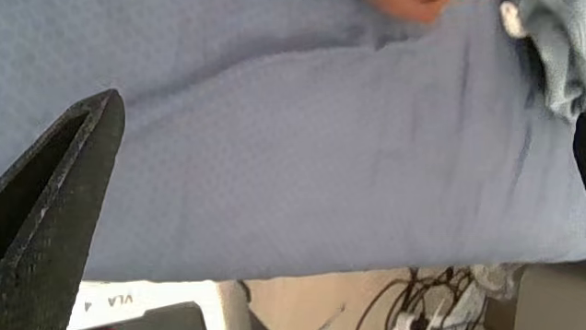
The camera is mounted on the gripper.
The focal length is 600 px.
Who's closer to the camera, the surface at (242, 236) or the surface at (453, 20)? Tell me briefly. Answer: The surface at (242, 236) is nearer.
Estimate the distance that separates the surface at (453, 20) and the surface at (583, 303). Tell me briefly. Answer: Approximately 1011 mm.
What's the camera's distance to the surface at (207, 60)? Tell me briefly. Answer: Estimated at 352 mm.
When you look at this picture and think about how far things are from the camera, which would you say is nearer, the surface at (115, 310) or the surface at (358, 153)? Tell me briefly. Answer: The surface at (358, 153) is nearer.
